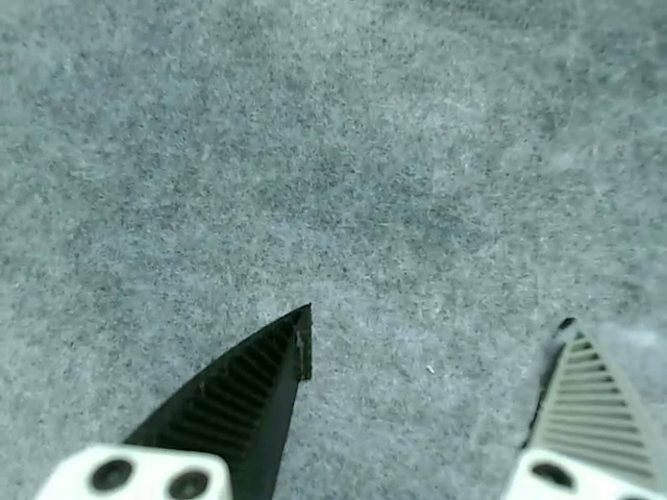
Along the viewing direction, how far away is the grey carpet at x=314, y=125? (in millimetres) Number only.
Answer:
160
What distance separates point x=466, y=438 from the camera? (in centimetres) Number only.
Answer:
15.6
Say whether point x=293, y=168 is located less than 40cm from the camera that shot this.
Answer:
Yep.
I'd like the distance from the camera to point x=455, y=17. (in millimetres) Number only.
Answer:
150
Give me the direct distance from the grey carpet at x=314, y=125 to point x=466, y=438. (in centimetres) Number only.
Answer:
11.6
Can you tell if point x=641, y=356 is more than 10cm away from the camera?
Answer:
Yep.
